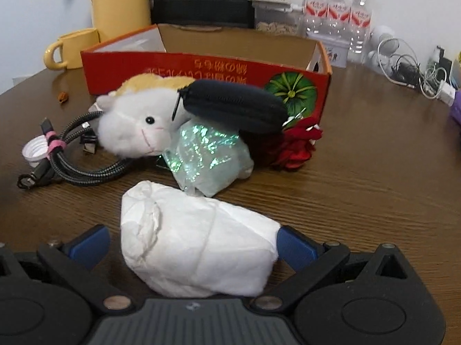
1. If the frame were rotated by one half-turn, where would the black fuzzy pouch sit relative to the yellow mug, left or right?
left
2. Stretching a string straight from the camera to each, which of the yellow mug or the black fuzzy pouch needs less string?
the black fuzzy pouch
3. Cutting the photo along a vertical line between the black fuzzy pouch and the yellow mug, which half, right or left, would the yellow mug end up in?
left
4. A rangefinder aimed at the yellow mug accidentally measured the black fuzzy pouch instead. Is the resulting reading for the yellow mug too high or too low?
too low
